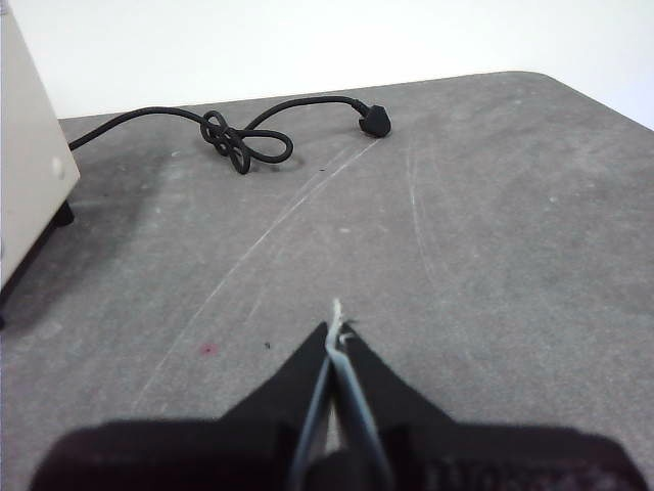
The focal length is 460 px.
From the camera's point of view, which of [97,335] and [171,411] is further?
[97,335]

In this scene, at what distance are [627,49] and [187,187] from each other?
682 millimetres

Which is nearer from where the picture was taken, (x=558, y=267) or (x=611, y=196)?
(x=558, y=267)

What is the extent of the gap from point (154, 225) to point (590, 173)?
0.399 m

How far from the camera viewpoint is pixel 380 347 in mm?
274

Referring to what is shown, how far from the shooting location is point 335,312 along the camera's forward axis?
0.987 ft

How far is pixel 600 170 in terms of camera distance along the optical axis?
43.3 cm

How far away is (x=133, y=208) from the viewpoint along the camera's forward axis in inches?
17.27

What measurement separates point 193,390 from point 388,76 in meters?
0.575

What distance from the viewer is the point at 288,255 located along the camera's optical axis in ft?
1.174

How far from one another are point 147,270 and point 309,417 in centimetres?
30.2

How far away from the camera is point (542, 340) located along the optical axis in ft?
0.887

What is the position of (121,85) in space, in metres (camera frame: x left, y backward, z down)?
(0.308, -0.667, -0.228)

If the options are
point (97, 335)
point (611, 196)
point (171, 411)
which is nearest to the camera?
point (171, 411)

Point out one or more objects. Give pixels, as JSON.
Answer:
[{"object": "knotted black cord", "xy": [240, 141]}]

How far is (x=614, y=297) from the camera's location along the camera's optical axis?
0.295 m

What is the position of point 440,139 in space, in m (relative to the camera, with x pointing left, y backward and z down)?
(-0.120, -0.521, -0.118)

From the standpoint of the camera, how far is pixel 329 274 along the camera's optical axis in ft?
1.099
